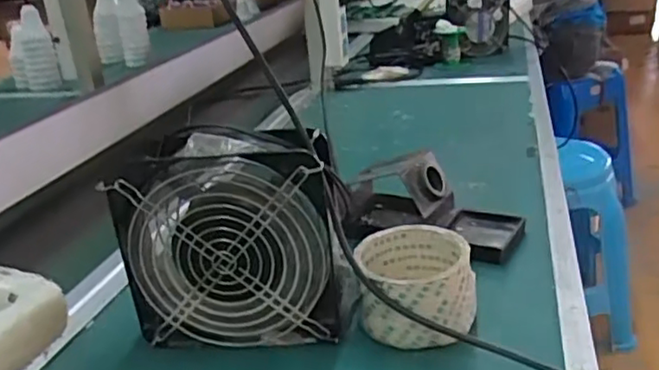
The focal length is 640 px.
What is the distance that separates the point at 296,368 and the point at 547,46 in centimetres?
187.0

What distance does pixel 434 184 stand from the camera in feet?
1.925

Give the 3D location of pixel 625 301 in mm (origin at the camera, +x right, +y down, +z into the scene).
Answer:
(770, 302, 1657)

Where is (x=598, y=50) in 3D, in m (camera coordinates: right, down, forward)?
(1.010, -0.506, 2.397)

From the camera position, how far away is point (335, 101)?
108.8 centimetres

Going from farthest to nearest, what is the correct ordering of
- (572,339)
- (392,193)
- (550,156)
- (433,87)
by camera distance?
(433,87) > (550,156) > (392,193) > (572,339)

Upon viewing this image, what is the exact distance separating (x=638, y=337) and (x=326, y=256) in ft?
4.821

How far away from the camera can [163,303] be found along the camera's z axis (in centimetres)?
46.4

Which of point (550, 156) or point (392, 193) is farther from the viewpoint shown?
point (550, 156)

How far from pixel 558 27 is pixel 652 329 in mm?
981

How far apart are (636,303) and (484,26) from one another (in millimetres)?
1029

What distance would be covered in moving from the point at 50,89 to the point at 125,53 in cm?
27.7

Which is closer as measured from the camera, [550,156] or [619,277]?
[550,156]

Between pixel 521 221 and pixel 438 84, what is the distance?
23.87 inches

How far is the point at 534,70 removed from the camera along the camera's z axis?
1109mm

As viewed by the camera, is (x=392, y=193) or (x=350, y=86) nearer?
(x=392, y=193)

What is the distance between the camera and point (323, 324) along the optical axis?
0.458m

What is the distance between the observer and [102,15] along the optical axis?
1.659 metres

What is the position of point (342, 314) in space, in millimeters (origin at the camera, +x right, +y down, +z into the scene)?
(10, 94, 461)

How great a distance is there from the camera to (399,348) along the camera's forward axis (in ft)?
1.471

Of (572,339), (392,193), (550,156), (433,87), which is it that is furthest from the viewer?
(433,87)

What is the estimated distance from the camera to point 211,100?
4.059 ft

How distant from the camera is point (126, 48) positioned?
1675mm
